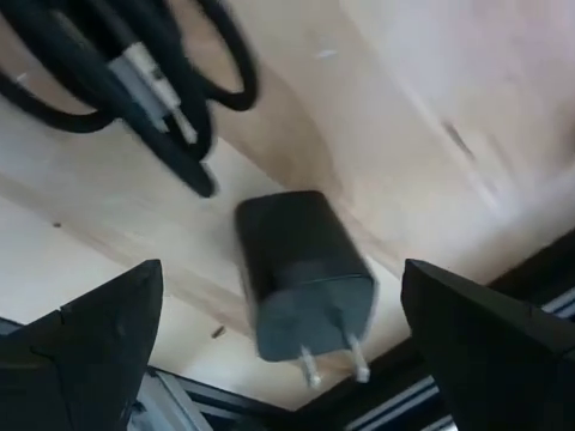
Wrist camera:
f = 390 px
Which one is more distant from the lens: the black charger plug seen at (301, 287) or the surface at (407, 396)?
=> The surface at (407, 396)
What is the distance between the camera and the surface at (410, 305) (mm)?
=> 105 millimeters
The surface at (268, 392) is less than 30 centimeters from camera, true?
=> Yes
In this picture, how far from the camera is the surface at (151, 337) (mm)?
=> 94 millimeters
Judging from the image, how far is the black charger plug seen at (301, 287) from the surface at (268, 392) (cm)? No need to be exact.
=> 13 centimeters
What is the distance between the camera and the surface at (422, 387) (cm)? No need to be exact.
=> 19 centimeters
